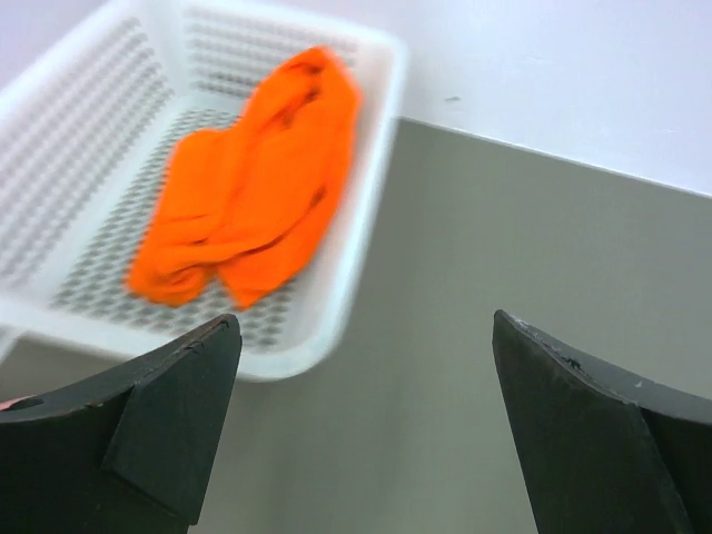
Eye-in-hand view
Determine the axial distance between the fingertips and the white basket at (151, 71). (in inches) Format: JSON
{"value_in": 13.0}

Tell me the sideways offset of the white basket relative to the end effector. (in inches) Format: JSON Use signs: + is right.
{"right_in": -8.2}

